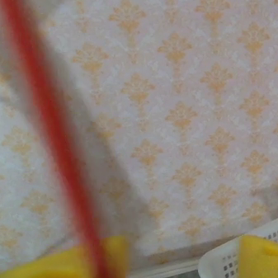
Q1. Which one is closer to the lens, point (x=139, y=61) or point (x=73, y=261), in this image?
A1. It's point (x=73, y=261).

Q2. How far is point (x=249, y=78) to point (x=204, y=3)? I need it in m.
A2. Looks like 0.156m.

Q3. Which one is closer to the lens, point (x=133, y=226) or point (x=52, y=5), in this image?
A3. Point (x=52, y=5) is the nearer one.

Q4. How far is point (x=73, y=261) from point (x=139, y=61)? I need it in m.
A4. Close to 0.495m.

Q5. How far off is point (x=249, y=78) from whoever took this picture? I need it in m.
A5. Its depth is about 0.570m.

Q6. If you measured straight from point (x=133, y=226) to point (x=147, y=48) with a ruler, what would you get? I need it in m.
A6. It comes to 0.354m.

